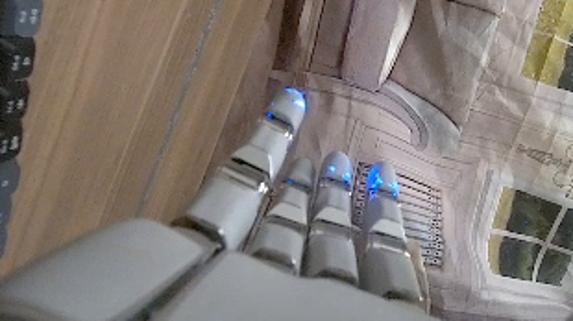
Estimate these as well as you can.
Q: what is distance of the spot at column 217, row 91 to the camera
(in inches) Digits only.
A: 24.5
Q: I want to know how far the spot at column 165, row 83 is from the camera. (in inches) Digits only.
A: 16.9
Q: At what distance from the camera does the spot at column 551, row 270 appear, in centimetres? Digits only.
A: 73.1
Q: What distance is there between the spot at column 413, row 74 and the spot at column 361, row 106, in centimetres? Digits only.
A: 13.0
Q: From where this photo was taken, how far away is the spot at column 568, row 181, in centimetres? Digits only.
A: 66.7
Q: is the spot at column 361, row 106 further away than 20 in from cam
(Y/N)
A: Y
